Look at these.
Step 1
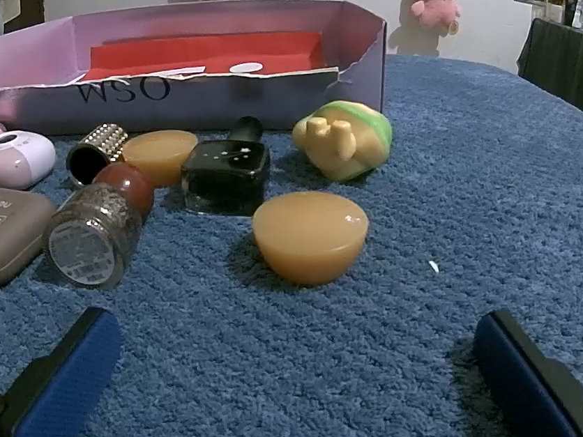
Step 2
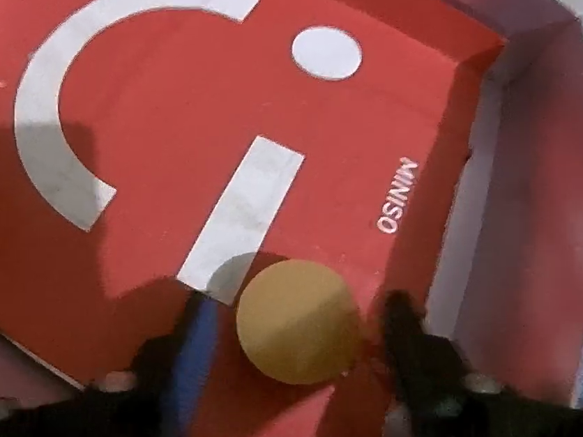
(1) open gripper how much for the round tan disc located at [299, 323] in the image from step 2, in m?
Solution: 0.038 m
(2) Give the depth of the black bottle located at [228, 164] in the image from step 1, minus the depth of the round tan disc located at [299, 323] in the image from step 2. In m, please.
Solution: 0.047 m
